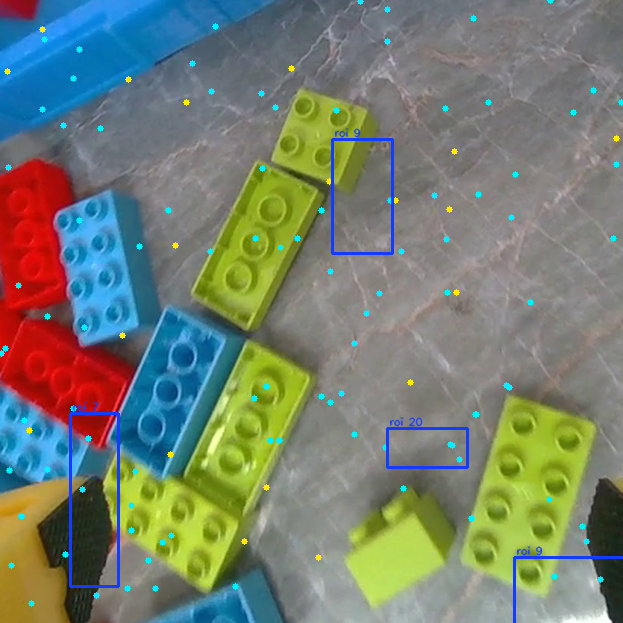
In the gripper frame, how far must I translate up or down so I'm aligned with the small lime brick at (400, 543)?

Down 3.7 inches

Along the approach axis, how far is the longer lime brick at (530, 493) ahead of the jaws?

3.4 inches

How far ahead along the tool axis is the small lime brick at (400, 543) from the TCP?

2.9 inches

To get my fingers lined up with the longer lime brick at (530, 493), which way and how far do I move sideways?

Right 2.6 inches

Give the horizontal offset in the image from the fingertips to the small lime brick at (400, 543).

Right 0.7 inches

